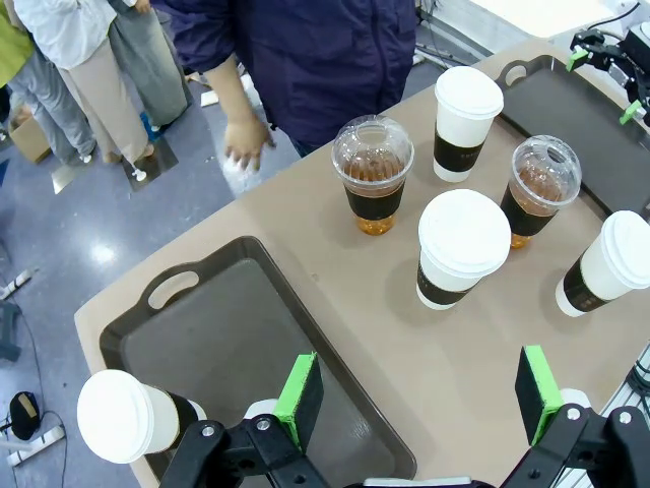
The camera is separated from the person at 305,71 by 0.578m.
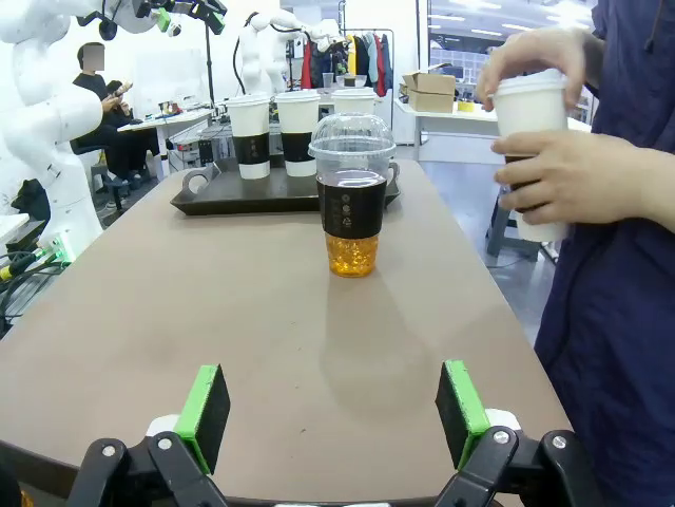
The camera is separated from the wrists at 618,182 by 0.228m.
